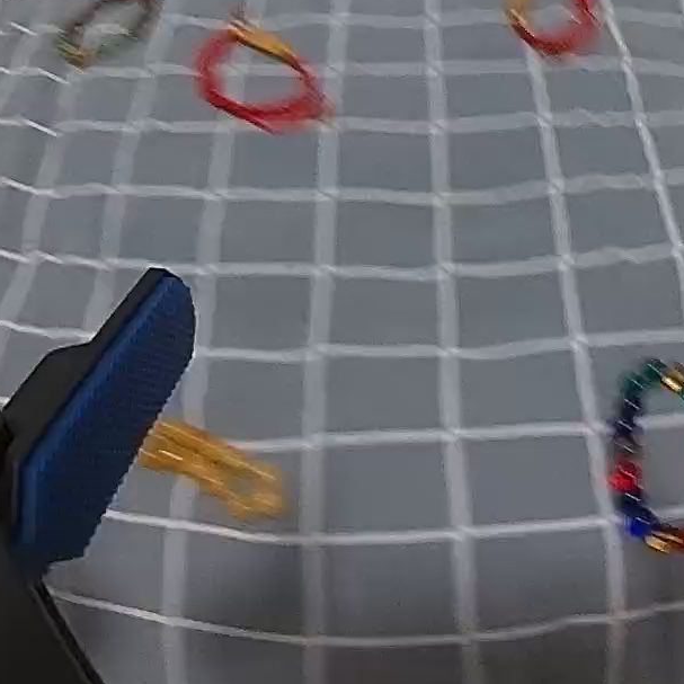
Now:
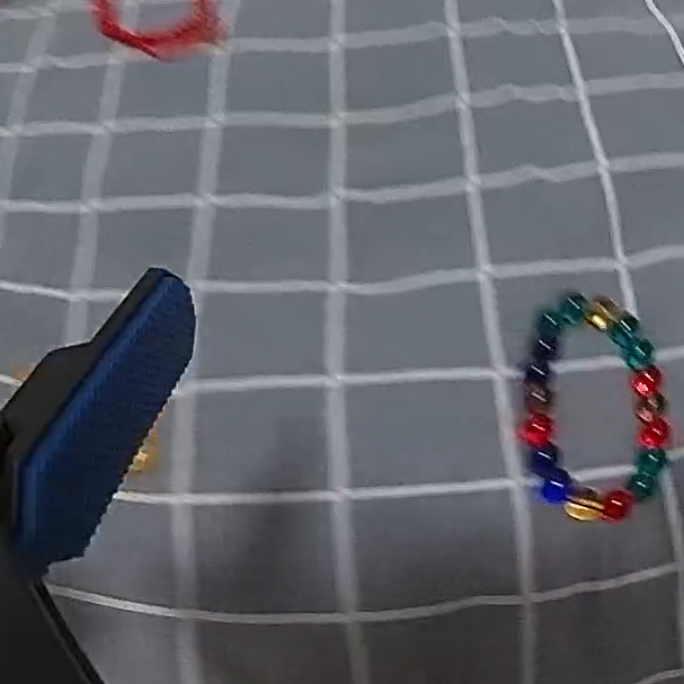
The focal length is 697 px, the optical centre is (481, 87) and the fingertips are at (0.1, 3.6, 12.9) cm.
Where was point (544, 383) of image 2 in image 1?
[630, 437]
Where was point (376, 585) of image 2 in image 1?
[490, 609]
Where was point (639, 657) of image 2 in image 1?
out of view
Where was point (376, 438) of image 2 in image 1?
[489, 484]
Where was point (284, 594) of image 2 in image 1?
[408, 620]
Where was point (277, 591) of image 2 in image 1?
[402, 617]
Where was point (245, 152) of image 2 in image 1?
[357, 226]
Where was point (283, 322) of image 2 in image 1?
[401, 383]
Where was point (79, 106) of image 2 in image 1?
[188, 171]
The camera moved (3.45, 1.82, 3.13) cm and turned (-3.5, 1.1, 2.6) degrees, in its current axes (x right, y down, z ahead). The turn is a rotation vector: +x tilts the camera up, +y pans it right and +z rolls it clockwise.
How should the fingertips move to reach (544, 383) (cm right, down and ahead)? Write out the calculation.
Match in image 1: (630, 437)
Lens distortion: too large to triangulate
Depth by eye ≈ 19.7 cm
Right of the camera ≈ 1.9 cm
Down from the camera ≈ 9.0 cm
Offset = (right, down, depth) − fingertips = (1.9, 9.0, 19.7) − (0.1, 3.6, 12.9) = (1.8, 5.4, 6.8) cm
Between the fingers? no
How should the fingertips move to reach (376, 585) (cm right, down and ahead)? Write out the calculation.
Match in image 1: (490, 609)
Lens distortion: too large to triangulate
Depth by eye ≈ 15.2 cm
Right of the camera ≈ -2.8 cm
Down from the camera ≈ 13.5 cm
Offset = (right, down, depth) − fingertips = (-2.8, 13.5, 15.2) − (0.1, 3.6, 12.9) = (-2.9, 9.9, 2.3) cm
Between the fingers? no
